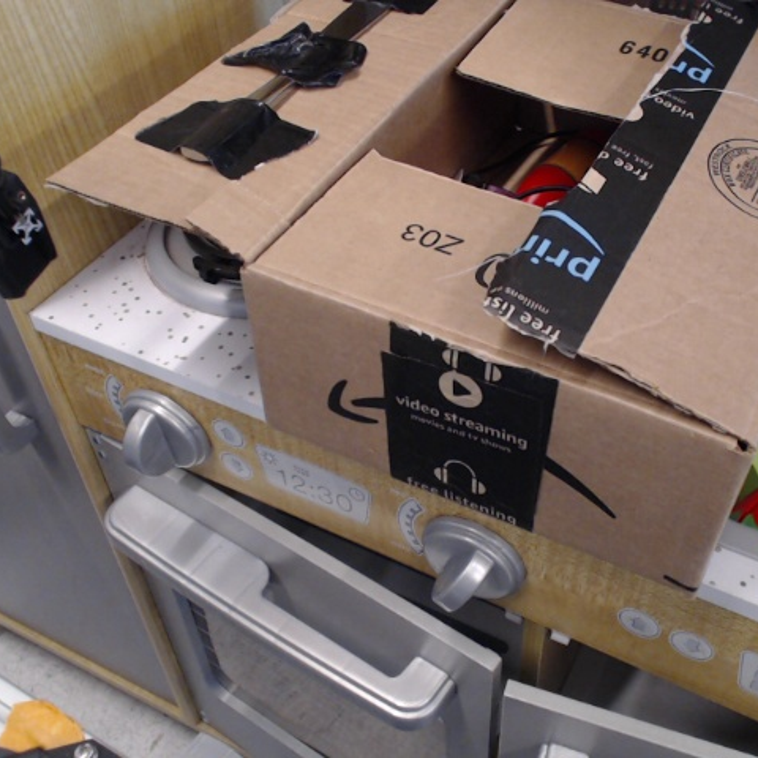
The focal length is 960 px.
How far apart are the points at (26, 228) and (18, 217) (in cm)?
0.5
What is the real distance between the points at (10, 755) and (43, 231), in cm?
19.2
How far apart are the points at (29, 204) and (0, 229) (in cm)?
1.5
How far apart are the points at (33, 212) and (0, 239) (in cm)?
1.6
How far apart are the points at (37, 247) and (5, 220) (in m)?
0.040
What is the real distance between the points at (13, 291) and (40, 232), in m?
0.024
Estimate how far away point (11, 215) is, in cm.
33.3
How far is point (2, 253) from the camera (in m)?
0.345
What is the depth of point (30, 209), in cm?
33.6
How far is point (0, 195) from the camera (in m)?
0.320
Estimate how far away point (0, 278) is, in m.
0.357
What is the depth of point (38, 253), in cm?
37.5
